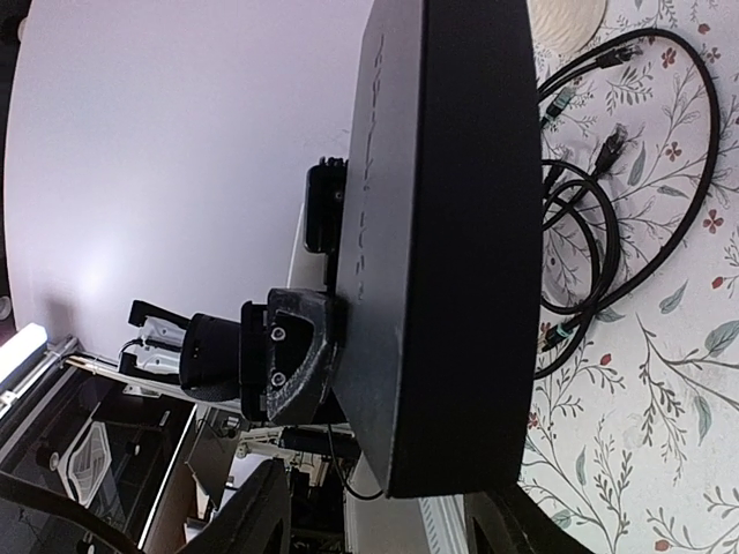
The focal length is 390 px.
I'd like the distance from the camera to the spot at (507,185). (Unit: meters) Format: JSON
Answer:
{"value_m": 0.065}
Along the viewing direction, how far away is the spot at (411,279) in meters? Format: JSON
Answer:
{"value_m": 0.061}
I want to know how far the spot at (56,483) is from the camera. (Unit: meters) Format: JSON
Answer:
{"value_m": 2.412}
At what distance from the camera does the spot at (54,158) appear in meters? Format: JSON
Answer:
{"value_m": 0.579}
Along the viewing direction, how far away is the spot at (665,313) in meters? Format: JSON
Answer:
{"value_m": 0.194}
